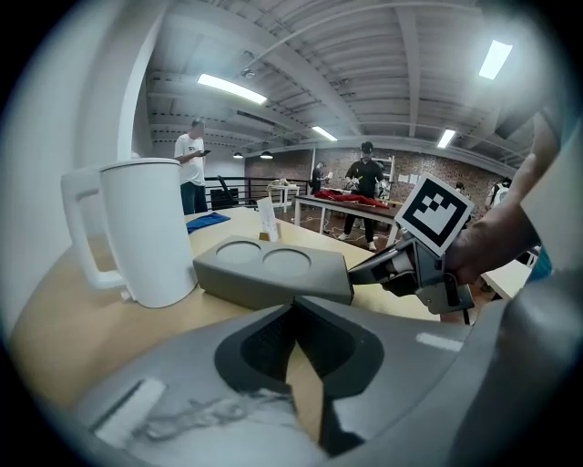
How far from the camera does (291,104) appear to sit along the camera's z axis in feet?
9.268

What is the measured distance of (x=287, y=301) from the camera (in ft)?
0.549

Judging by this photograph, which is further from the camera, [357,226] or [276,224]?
[357,226]

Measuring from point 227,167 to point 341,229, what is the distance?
540.3 cm

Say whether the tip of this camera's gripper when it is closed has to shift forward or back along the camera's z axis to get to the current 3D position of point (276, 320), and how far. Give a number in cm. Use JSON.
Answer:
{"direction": "back", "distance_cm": 3.0}

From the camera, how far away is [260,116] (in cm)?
303.9

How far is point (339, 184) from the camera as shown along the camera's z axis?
15.236ft

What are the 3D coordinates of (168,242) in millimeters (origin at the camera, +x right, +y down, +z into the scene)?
(-180, 17, 157)

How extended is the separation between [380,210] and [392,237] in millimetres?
312

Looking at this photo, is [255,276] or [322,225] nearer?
[255,276]

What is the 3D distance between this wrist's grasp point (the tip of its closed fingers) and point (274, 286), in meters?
0.066

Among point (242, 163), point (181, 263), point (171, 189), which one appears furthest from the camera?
point (242, 163)

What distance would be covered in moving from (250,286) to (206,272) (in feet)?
0.258

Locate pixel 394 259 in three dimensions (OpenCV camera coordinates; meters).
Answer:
(0.134, 0.039, 0.153)

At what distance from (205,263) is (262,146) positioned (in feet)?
22.062

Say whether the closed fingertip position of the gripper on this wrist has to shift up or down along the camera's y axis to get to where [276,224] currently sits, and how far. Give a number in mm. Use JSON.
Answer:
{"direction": "up", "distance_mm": 70}

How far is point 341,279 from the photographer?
0.586 feet

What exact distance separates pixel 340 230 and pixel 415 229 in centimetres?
286.1

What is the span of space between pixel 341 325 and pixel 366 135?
17.286ft

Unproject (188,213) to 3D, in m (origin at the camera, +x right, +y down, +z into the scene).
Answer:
(-1.468, -0.228, 1.640)

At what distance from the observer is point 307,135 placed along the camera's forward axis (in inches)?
177.99

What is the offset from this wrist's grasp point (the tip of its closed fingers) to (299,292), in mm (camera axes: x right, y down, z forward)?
(0, 23, 50)

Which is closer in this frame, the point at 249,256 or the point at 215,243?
the point at 249,256

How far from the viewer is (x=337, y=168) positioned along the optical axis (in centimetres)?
461.6

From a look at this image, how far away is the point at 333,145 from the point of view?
4.486 metres

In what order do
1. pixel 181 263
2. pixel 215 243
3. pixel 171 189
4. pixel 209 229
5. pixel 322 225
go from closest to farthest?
pixel 171 189 → pixel 181 263 → pixel 215 243 → pixel 209 229 → pixel 322 225

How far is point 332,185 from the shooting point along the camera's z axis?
4.809 meters
